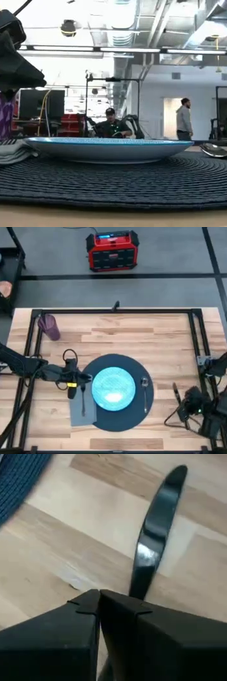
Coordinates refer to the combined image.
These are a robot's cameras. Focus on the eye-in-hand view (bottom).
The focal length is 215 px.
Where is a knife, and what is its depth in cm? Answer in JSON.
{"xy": [154, 544], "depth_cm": 18.3}
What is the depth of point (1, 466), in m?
0.22
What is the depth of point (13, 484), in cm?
21.5
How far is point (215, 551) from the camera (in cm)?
17.8
